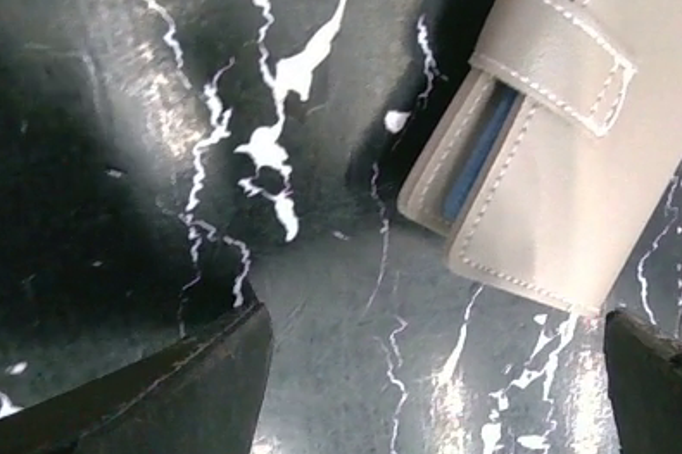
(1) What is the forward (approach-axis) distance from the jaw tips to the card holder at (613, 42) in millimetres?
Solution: about 48 mm
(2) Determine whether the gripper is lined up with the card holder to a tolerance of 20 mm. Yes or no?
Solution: no
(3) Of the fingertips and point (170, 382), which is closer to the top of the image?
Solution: the fingertips
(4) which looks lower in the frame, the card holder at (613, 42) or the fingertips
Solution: the fingertips
